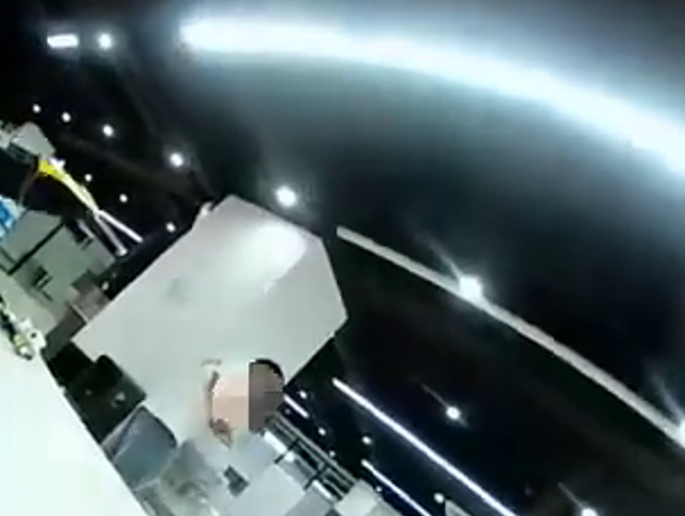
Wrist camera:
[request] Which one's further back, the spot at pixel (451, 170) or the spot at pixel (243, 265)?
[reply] the spot at pixel (243, 265)
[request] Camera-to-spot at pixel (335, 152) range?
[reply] approximately 325 centimetres
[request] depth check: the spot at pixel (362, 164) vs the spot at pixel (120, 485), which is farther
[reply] the spot at pixel (362, 164)
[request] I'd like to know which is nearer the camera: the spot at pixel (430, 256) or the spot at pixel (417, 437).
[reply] the spot at pixel (430, 256)
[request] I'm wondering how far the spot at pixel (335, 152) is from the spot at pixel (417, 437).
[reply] approximately 322 centimetres
